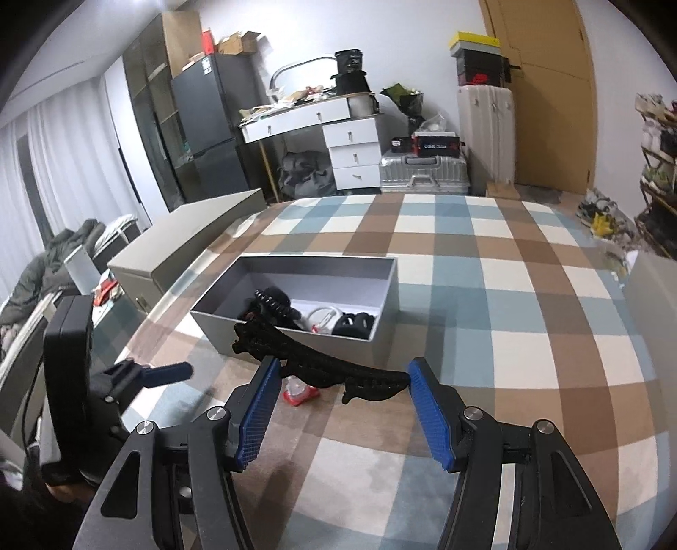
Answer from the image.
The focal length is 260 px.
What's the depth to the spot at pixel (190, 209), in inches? About 25.6 inches
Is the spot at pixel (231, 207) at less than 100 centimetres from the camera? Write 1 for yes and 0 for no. 1
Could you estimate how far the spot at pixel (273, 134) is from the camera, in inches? About 58.7 inches
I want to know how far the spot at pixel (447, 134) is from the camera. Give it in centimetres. About 106.1 centimetres
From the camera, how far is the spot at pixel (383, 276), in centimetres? About 24.4 centimetres
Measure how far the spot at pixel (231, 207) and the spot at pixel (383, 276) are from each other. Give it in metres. About 0.457 metres
